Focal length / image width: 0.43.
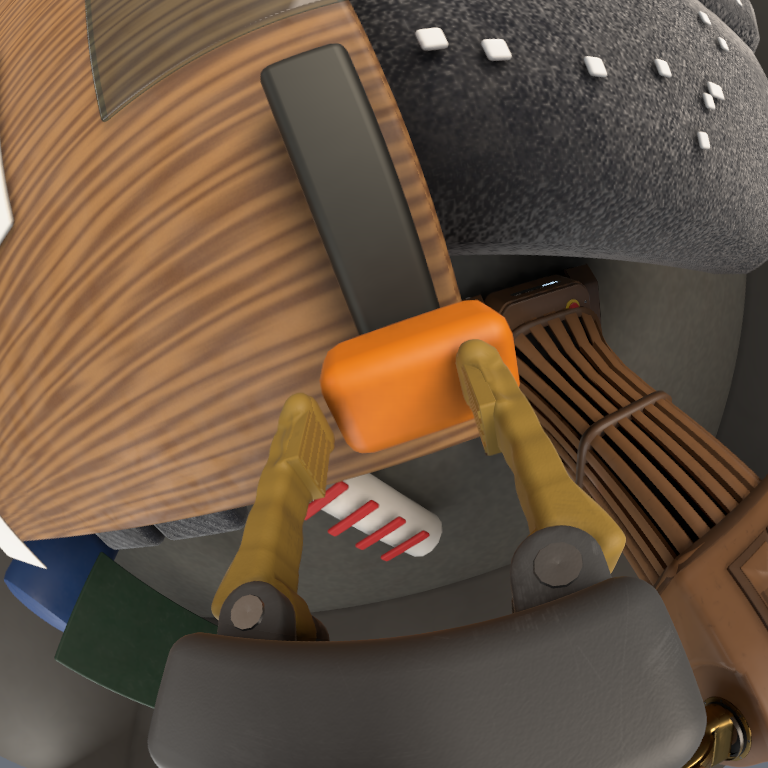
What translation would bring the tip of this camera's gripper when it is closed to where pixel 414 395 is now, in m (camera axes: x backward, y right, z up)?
(-0.001, 0.010, 0.001)

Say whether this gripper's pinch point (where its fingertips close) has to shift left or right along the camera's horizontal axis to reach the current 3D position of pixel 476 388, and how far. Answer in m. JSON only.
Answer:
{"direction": "right", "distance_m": 0.027}

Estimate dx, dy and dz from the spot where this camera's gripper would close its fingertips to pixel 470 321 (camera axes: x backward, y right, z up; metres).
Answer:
(0.003, 0.033, 0.032)

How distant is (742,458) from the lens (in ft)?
3.921

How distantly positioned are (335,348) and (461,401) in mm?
64

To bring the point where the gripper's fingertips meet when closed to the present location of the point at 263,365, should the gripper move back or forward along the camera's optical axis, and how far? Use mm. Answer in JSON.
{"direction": "forward", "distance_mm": 95}

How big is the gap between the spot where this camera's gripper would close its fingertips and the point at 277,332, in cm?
12.2

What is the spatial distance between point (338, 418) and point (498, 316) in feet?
0.270

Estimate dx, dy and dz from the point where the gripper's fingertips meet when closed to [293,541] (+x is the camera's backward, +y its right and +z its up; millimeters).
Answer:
(48, -30, -41)

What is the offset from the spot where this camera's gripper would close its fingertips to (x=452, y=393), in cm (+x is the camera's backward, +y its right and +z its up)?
(-0.3, 2.6, 0.2)

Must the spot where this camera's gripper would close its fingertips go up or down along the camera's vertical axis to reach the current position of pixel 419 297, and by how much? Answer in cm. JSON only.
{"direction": "up", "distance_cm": 5.3}

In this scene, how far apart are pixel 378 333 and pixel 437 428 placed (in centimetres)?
5.2

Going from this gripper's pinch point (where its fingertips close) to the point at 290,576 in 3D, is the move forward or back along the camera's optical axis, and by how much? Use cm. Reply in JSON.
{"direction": "back", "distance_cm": 5.8}

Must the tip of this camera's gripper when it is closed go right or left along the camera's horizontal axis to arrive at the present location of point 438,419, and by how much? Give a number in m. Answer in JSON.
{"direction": "right", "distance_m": 0.021}

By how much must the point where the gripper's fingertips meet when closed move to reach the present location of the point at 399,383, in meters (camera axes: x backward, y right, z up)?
(0.002, 0.003, 0.006)

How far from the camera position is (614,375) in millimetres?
612

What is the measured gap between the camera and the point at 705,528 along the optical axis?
0.875 feet

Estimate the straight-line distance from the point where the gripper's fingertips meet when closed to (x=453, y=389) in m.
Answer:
0.027

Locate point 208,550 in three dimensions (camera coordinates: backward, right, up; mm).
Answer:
(-1393, -917, -870)

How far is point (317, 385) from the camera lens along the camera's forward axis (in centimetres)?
24.2
